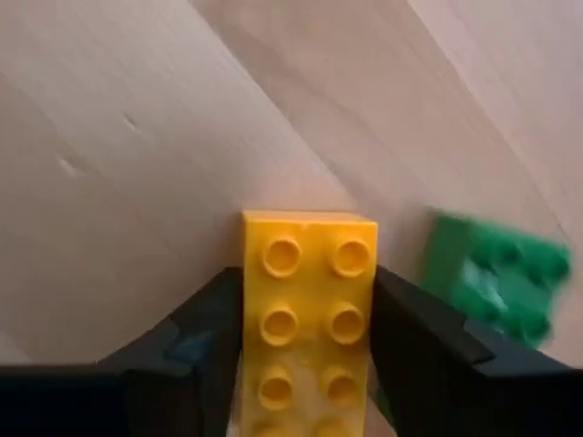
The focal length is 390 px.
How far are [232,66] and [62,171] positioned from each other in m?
0.051

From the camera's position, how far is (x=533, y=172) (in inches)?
4.94

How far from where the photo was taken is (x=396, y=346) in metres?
0.089

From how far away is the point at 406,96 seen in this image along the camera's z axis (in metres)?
0.113

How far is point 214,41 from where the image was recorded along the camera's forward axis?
0.100 m

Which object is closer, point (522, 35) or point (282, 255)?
point (282, 255)

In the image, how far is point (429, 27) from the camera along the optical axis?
0.367 feet

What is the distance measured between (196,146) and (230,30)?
3.1 cm

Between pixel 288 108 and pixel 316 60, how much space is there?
0.015 metres

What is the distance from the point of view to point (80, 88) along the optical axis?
94 millimetres

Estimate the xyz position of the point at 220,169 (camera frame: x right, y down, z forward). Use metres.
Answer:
(-0.019, -0.013, 0.104)

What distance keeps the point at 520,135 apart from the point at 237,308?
10.0 cm

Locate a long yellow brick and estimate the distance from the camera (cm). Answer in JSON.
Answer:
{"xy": [306, 318], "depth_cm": 9.3}

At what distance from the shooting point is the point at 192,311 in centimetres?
7.3

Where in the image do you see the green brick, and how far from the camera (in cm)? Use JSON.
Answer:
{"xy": [496, 282], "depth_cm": 10.3}

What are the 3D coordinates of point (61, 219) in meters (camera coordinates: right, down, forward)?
(-0.059, 0.000, 0.097)

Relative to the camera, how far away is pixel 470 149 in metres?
0.120
